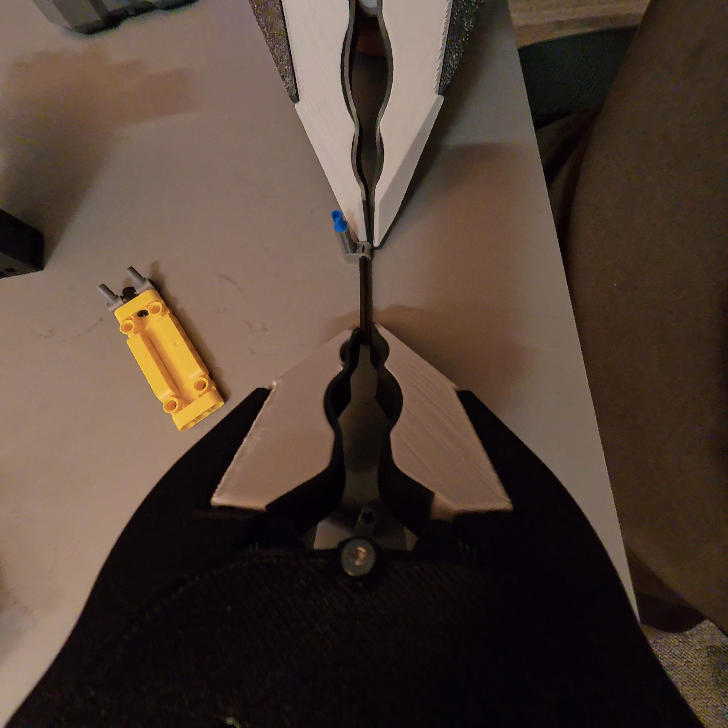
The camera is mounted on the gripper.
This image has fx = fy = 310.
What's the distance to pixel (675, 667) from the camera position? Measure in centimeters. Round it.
70 cm.
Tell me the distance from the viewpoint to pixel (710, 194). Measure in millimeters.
116 mm.
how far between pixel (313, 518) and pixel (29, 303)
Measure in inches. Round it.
8 in.
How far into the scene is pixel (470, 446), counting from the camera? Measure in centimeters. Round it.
8 cm.
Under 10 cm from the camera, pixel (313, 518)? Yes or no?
Yes.
